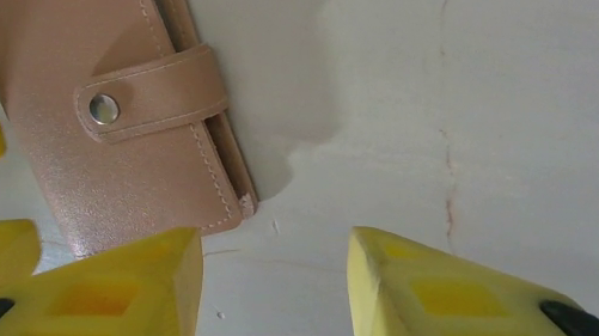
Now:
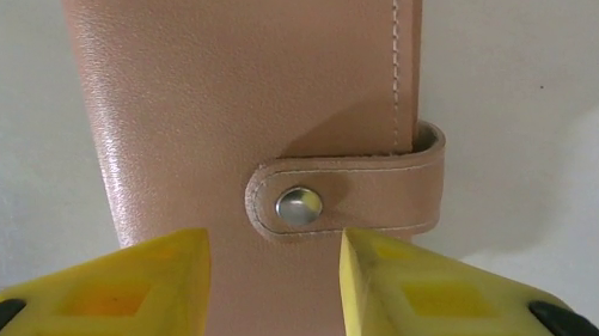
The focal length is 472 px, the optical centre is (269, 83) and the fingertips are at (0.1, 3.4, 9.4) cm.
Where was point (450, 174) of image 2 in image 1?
[236, 81]
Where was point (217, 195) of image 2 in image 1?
[64, 118]
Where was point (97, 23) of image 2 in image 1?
out of view
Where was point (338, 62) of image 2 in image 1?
[105, 5]
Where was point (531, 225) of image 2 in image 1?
[325, 114]
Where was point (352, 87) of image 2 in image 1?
[118, 20]
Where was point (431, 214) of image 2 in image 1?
[205, 102]
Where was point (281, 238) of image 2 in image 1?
[105, 138]
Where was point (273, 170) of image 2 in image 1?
[80, 87]
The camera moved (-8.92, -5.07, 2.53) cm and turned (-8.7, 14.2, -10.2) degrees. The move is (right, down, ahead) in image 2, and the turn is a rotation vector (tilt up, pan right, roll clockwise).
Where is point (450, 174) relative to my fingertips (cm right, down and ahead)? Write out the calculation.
Match in image 1: (236, 81)
Lens distortion: small
With the camera's turn undone = (236, 81) rotated by (8.7, -14.2, 10.2) degrees = (121, -10)
Disparity in x = 121 - 450 = -329 px
Pixels from centre = 121 - 269 = -148 px
Depth = (focal length * move right - pixels from centre * move ahead) / disparity = (472 * (-8.92) - (-148) * 2.53) / (-329) = (-4210.24 - (-374.44)) / (-329) = -3835.8 / (-329) = 11.7 cm
Right of the camera = (x - centre x) * depth / focal length = (450 - 269) * 11.7 / 472 = 4.5 cm
Down from the camera = (y - centre y) * depth / focal length = (174 - 83) * 11.7 / 472 = 2.3 cm
From the fingertips = (right, down, depth) - fingertips = (4.5, 2.3, 11.7) - (0.1, 3.4, 9.4) = (4.4, -1.1, 2.3) cm
If I closed now, would that point be between the fingertips? no
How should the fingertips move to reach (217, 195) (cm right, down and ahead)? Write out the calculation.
Match in image 1: (64, 118)
Lens distortion: small
With the camera's turn undone = (64, 118) rotated by (8.7, -14.2, 10.2) degrees = (-94, -9)
Disparity in x = -94 - 217 = -311 px
Pixels from centre = -94 - 269 = -363 px
Depth = (focal length * move right - pixels from centre * move ahead) / disparity = (472 * (-8.92) - (-363) * 2.53) / (-311) = (-4210.24 - (-918.39)) / (-311) = -3291.85 / (-311) = 10.6 cm
Right of the camera = (x - centre x) * depth / focal length = (217 - 269) * 10.6 / 472 = -1.2 cm
Down from the camera = (y - centre y) * depth / focal length = (195 - 83) * 10.6 / 472 = 2.5 cm
From the fingertips = (right, down, depth) - fingertips = (-1.2, 2.5, 10.6) - (0.1, 3.4, 9.4) = (-1.3, -0.9, 1.2) cm
If I closed now, would that point be between the fingertips? maybe
